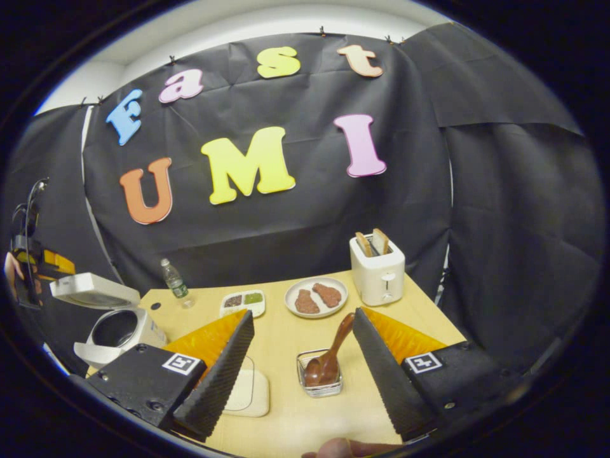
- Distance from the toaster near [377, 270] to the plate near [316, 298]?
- 23.0 cm
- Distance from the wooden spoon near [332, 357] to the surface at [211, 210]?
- 74.6 cm
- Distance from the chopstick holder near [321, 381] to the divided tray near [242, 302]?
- 45.4 cm
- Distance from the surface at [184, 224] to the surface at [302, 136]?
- 65.6 cm
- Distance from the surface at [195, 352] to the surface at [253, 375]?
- 40.5 cm
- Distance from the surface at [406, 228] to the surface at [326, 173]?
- 46.9 cm
